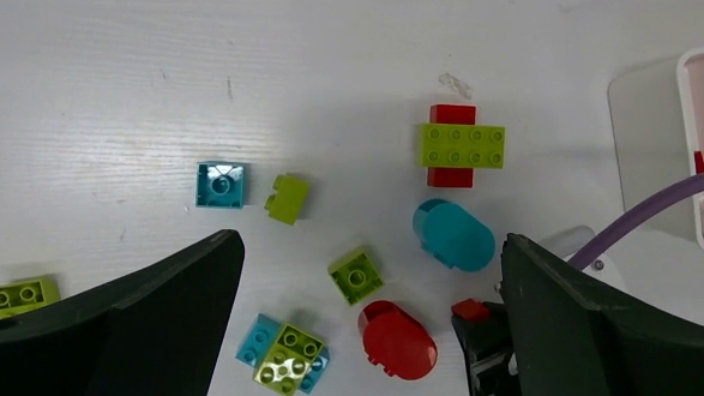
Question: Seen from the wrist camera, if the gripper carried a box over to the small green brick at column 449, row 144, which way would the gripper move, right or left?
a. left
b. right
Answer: b. right

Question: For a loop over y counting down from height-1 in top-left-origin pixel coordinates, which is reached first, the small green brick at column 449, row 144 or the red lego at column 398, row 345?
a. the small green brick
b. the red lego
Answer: b. the red lego

